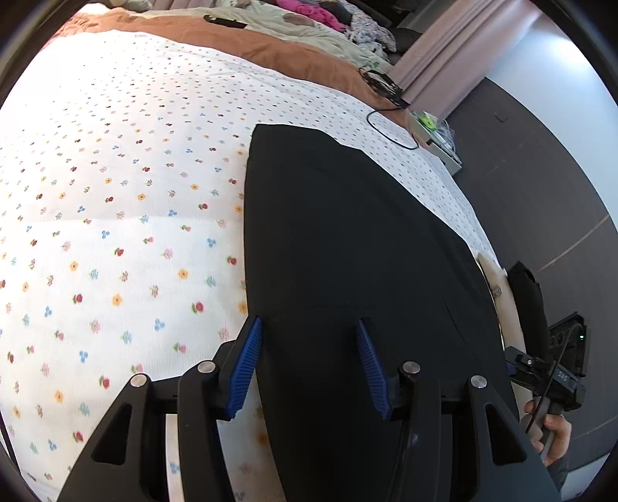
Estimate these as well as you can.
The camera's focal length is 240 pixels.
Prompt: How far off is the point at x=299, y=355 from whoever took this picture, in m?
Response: 0.119

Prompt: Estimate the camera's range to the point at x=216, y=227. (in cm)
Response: 17.4

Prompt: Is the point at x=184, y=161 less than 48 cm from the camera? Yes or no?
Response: yes

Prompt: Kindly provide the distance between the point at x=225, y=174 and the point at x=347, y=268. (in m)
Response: 0.144

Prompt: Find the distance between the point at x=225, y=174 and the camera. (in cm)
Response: 20.7

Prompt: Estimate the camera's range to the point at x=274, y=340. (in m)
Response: 0.122

